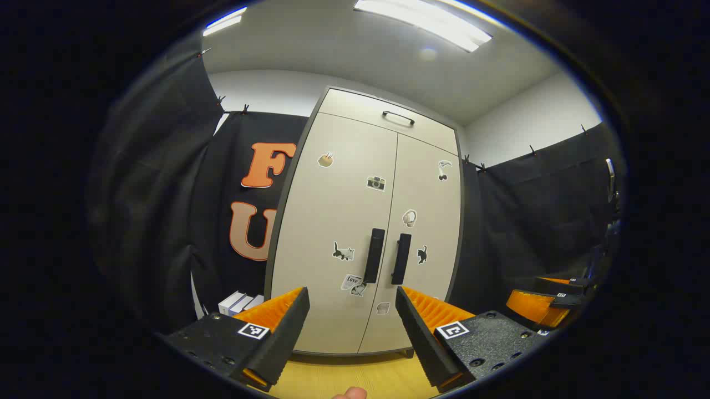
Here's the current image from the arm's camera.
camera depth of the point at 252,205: 83.8 cm
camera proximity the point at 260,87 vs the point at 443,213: The point at 443,213
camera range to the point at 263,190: 86.6 cm
